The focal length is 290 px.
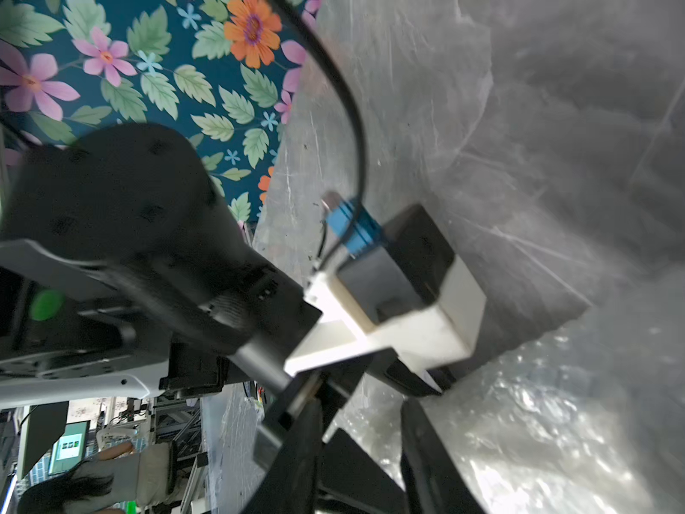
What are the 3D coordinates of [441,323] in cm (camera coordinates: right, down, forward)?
(3.1, 1.9, 8.9)

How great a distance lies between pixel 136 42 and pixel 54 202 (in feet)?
1.73

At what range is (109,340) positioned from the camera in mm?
161

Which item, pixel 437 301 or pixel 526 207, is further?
pixel 526 207

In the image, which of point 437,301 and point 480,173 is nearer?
point 437,301

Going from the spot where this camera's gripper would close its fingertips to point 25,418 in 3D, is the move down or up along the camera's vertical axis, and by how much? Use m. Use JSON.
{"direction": "down", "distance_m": 0.332}

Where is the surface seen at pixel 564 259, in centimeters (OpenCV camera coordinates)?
(11.6, 0.1, 14.7)

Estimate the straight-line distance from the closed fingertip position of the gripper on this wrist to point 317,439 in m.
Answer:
0.02

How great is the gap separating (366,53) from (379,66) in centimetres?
3.8

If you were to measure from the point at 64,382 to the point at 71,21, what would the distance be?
18.41 inches

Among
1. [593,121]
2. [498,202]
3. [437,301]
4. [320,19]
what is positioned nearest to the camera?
[437,301]

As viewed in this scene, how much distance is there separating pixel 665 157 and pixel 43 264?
0.25 metres

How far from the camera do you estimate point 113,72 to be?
0.47m

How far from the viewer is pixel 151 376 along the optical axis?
1.142 ft

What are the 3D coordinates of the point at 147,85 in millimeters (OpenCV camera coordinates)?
(-331, -273, 493)

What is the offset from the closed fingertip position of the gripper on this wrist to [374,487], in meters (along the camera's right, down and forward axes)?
(0.009, 0.034, 0.016)

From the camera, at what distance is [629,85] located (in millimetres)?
131

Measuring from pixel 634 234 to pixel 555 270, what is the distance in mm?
34

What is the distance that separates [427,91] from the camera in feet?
0.78

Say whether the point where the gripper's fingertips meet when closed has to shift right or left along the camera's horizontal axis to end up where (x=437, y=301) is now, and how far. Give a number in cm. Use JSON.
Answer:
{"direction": "right", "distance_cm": 2.7}

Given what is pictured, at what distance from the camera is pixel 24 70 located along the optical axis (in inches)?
17.17

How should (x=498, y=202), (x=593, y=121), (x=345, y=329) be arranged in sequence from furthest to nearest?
1. (x=498, y=202)
2. (x=593, y=121)
3. (x=345, y=329)

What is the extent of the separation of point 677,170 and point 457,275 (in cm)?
11.0

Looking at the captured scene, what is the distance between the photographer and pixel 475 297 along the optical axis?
102mm

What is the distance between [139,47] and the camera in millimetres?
464

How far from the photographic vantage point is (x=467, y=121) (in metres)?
0.20
